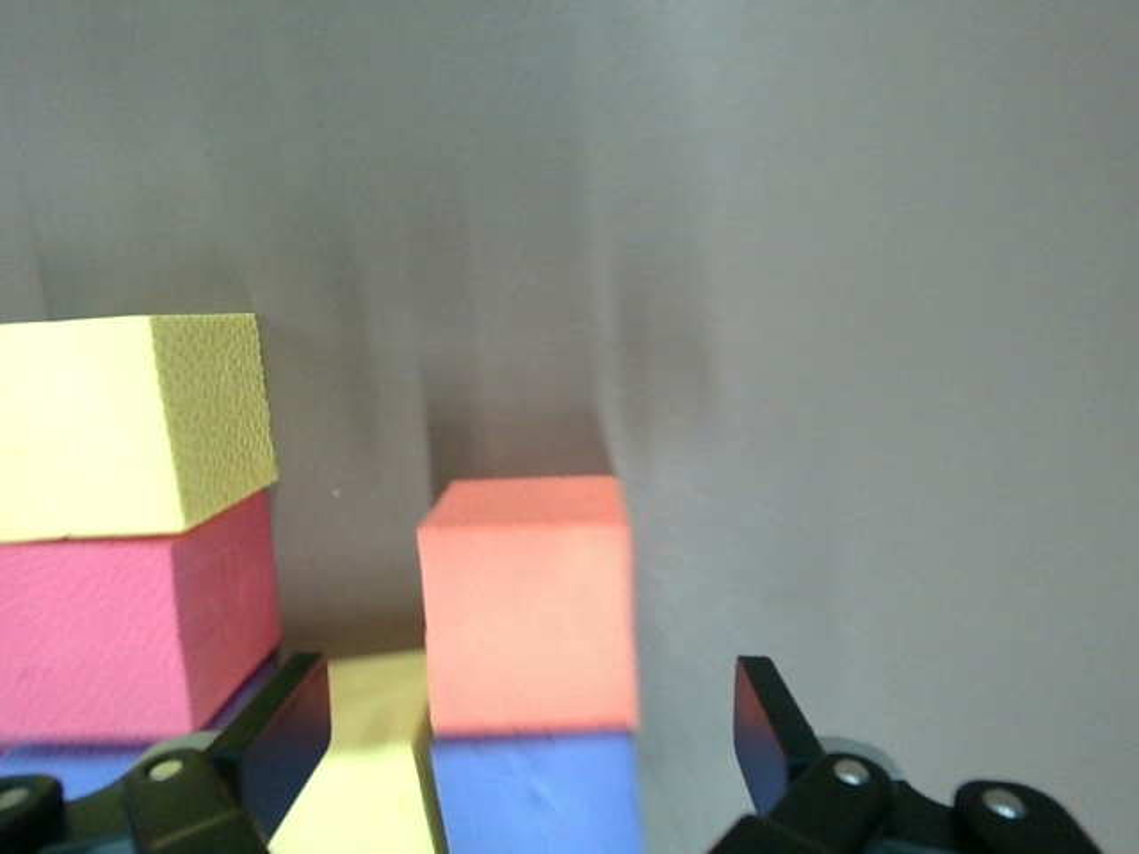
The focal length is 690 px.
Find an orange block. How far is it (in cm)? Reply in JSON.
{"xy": [524, 555], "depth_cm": 18.3}
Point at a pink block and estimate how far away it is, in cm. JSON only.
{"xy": [129, 636], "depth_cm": 19.6}
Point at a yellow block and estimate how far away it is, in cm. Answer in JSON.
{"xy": [132, 417], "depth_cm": 18.6}
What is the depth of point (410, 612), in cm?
25.8
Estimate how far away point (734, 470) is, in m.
0.246
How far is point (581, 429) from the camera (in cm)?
24.4
